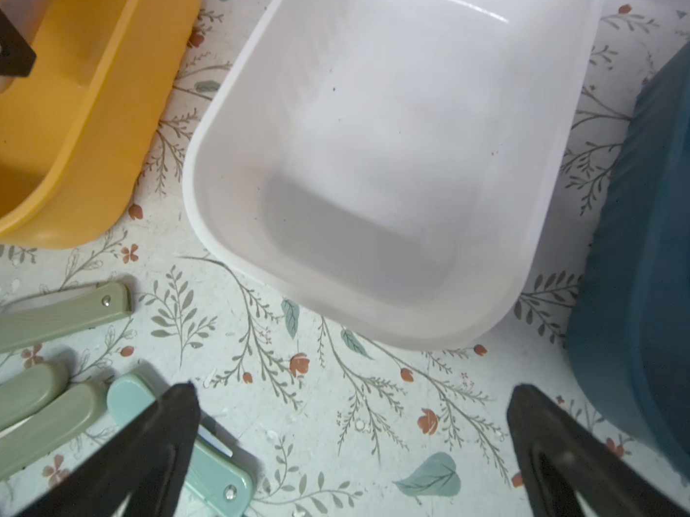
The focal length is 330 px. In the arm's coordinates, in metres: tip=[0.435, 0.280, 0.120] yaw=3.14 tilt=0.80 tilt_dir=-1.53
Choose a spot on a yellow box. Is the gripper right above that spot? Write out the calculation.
Yellow box: pixel (17, 166)
Spot straight below the gripper: (363, 374)
Error right in the picture ~ -0.243 m
Error up in the picture ~ 0.124 m
Picture right, in the arm's axes = (cos(yaw), sin(yaw)) = (cos(3.14), sin(3.14)) = (-1.000, 0.002)
Picture up, in the arm's axes = (-sin(yaw), cos(yaw)) = (-0.002, -1.000)
Move = error right * picture right + error up * picture up = -0.243 * (-1.000, 0.002) + 0.124 * (-0.002, -1.000) = (0.243, -0.124) m
New position = tip + move = (0.435, 0.280) + (0.243, -0.124) = (0.678, 0.156) m
Distance to move = sqrt(0.243**2 + (-0.124)**2) = 0.273 m
Lined up (within 0.02 m)? 0.273 >= 0.02, so no
